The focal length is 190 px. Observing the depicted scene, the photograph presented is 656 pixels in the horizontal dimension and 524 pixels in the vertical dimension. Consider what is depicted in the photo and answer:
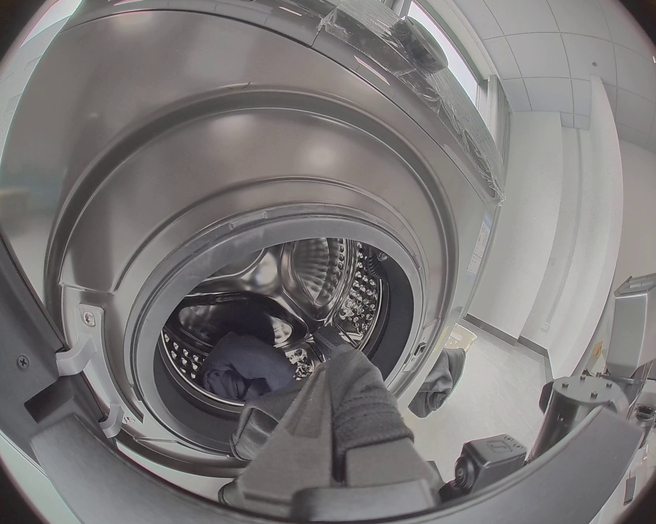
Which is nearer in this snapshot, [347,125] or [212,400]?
[347,125]

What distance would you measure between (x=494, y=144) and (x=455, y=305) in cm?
26.4

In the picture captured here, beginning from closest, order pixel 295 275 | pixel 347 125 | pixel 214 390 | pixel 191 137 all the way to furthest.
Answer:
pixel 191 137, pixel 347 125, pixel 214 390, pixel 295 275

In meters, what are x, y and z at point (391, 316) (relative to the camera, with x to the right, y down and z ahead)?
(0.094, 0.081, 0.272)

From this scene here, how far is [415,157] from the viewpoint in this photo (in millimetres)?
138

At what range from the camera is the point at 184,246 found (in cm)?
8.9

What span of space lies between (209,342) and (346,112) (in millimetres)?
512

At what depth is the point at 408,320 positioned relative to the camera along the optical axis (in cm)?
23.6

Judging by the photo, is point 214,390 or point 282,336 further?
point 282,336

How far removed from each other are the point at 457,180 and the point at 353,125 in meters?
0.136

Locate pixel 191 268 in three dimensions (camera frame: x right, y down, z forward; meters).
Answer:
(-0.074, 0.004, 0.091)

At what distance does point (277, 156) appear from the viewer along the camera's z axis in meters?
0.101

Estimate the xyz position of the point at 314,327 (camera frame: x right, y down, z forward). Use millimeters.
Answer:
(-38, 183, 522)

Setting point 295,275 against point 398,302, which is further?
point 295,275

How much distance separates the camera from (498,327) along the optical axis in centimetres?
154.8

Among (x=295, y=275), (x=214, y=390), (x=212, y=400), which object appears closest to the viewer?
(x=212, y=400)

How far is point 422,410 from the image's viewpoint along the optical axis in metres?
0.419

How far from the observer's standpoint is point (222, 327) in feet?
1.355

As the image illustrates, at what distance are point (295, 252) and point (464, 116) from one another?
1.277 ft

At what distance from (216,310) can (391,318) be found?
1.223ft

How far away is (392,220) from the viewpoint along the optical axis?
157 mm

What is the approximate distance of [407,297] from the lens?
0.727 ft

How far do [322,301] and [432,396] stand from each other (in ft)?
1.357
